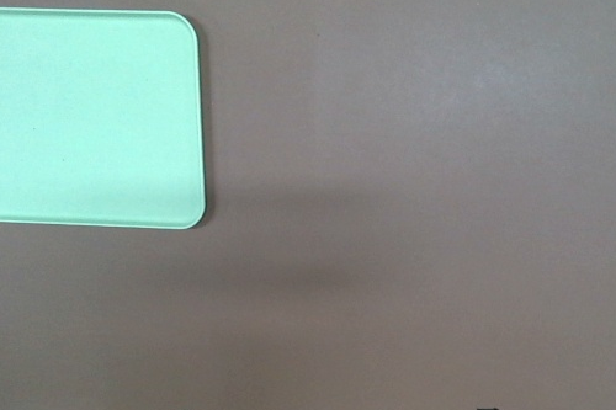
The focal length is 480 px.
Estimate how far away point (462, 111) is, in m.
0.581
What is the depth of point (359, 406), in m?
0.682
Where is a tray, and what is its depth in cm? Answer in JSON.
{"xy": [88, 117], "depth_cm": 60.4}
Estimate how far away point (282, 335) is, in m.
0.663
